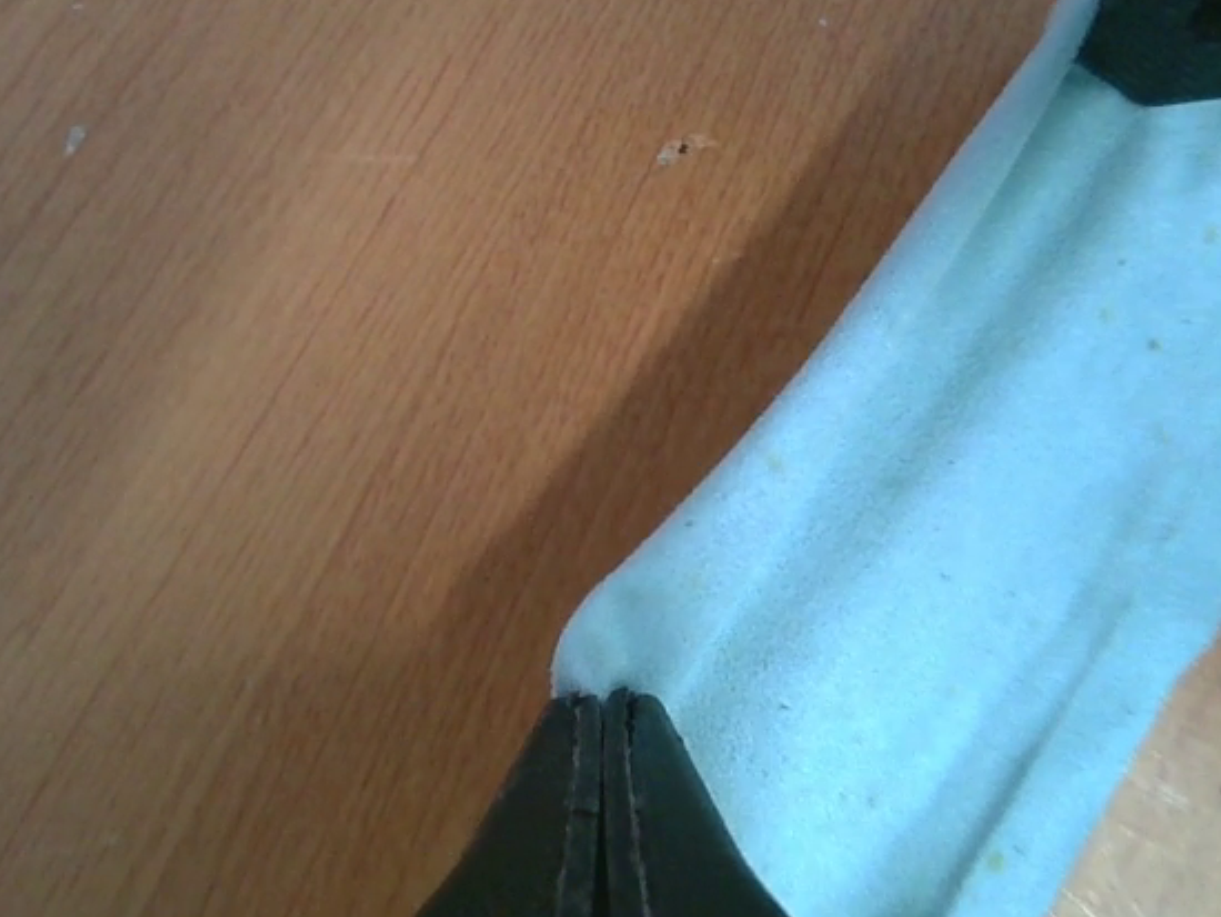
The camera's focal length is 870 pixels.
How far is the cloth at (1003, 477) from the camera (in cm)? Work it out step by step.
Actual size ≈ 6.4 cm
Opposite edges: (828, 337), (1210, 641)
Apparent size = sqrt((1210 - 828)^2 + (641 - 337)^2) = 488 px
Depth = focal length * actual size / apparent size = 870 * 6.4 / 488 = 11.4 cm
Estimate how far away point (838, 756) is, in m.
0.10
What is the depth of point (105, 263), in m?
0.12
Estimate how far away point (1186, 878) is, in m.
0.11
